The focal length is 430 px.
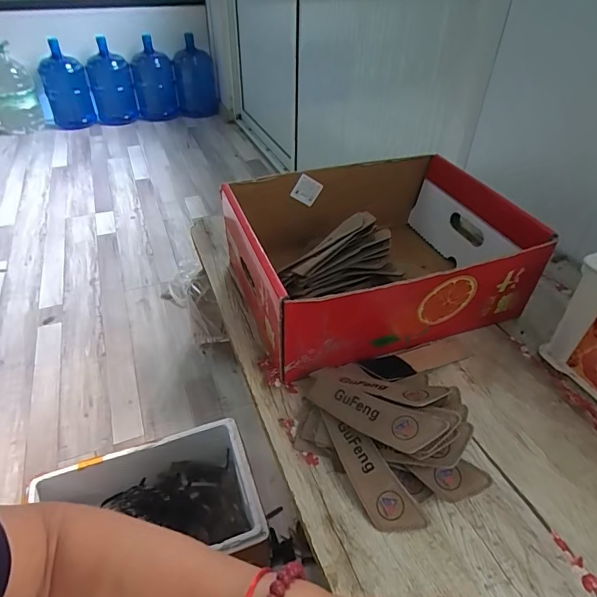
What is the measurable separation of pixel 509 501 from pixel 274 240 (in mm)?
531

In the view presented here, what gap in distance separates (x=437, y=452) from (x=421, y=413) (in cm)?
3.9

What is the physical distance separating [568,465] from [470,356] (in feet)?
0.550

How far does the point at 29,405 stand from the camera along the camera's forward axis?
1162mm

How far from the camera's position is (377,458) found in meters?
0.435

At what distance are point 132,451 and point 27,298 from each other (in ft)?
3.430

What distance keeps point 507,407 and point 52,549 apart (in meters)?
0.483

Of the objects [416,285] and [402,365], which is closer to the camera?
[416,285]

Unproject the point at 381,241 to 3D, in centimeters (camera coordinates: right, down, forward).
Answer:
(12.1, -8.3, 62.5)

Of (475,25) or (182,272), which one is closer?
(475,25)

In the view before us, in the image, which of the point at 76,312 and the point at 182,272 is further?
the point at 182,272

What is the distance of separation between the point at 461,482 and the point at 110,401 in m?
1.064

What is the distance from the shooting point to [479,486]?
1.366ft

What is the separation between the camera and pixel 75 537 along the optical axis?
0.904ft

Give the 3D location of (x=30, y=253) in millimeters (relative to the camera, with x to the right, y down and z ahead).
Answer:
(-1188, -199, 1906)

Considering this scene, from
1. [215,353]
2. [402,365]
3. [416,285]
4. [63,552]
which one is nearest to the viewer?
[63,552]

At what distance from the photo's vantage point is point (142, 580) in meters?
0.258

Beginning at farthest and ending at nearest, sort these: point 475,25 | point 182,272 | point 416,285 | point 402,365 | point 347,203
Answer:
point 182,272
point 475,25
point 347,203
point 402,365
point 416,285

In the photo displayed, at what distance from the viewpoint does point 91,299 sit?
5.379 feet

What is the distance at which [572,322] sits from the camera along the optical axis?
54.1cm

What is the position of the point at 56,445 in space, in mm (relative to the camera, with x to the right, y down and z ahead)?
(-620, 378, 1102)

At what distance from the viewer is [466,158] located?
3.236ft

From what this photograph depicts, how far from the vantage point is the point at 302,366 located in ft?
1.744
